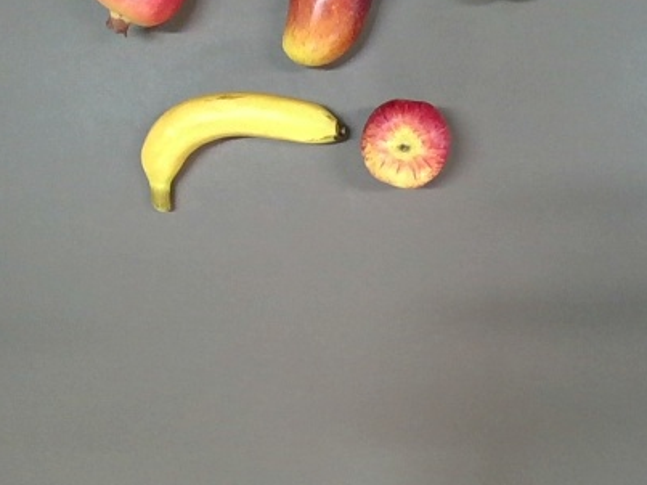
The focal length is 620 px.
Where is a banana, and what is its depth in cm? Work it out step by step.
Position in the image: (199, 121)
Opposite edges: (144, 168), (309, 102)
Apparent size = √((309 − 144)² + (168 − 102)²) = 178 px
Real size ≈ 16.3 cm
Depth = focal length × real size / apparent size = 620 × 16.3 / 178 = 56.8 cm
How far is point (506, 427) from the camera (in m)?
0.627
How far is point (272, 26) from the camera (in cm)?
54.9
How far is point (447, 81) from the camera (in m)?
0.549
